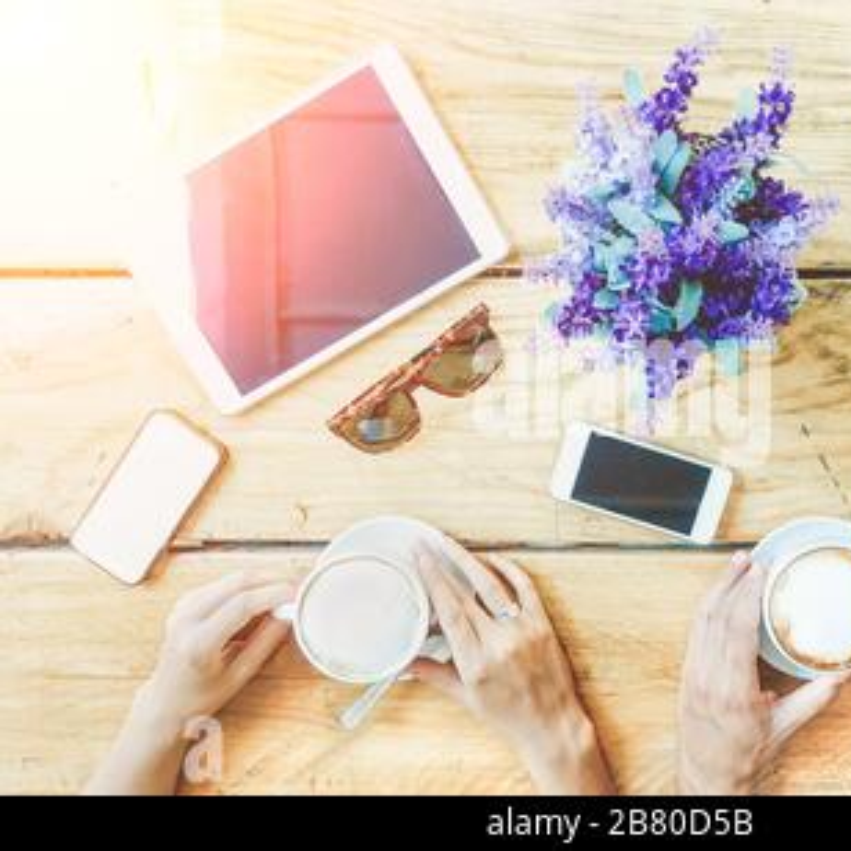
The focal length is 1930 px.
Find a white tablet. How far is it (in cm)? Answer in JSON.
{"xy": [313, 233], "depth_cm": 139.6}
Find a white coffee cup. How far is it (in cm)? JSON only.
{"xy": [363, 620], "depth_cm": 133.3}
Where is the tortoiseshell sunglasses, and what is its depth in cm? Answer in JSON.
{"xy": [426, 371], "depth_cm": 139.9}
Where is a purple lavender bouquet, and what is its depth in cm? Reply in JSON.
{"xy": [678, 227], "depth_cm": 122.9}
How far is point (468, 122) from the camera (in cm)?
140.6
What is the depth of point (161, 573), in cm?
140.7
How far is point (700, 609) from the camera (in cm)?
140.5
